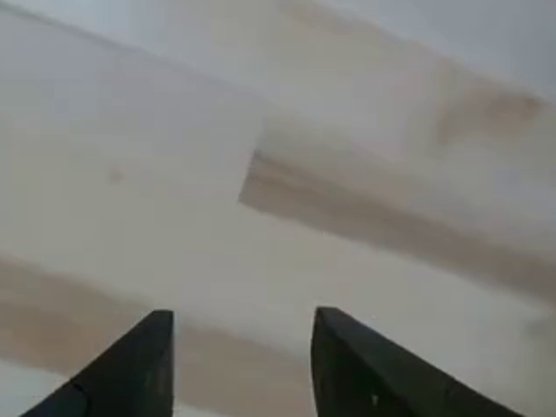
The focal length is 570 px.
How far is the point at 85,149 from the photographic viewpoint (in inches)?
8.52

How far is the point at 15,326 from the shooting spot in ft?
0.700

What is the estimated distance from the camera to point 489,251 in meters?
0.282

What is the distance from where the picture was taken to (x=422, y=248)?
0.270m

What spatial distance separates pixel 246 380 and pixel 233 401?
1.1 cm

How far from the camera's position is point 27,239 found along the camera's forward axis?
0.212m

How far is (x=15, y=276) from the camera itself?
21.2 cm

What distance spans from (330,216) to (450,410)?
0.184m

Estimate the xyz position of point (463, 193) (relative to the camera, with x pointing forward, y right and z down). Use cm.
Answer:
(27.4, 8.1, -0.6)

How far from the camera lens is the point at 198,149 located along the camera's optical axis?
232mm

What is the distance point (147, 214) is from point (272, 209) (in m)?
0.053

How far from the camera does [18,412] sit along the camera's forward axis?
0.217 metres

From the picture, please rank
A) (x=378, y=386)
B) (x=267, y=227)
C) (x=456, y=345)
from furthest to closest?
(x=456, y=345)
(x=267, y=227)
(x=378, y=386)

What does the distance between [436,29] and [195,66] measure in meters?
0.106

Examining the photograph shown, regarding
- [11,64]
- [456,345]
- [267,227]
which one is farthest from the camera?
[456,345]

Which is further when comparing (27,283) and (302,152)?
(302,152)

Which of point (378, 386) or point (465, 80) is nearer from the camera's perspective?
point (378, 386)

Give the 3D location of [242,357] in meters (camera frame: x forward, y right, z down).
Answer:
(0.247, -0.016, 0.065)

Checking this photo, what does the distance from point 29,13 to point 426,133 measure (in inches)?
6.74

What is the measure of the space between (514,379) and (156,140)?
20.7cm

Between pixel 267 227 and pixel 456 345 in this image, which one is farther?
pixel 456 345

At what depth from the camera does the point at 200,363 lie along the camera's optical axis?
241 mm

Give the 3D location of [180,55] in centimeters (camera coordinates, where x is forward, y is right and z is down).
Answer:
(22.5, -3.9, -6.0)
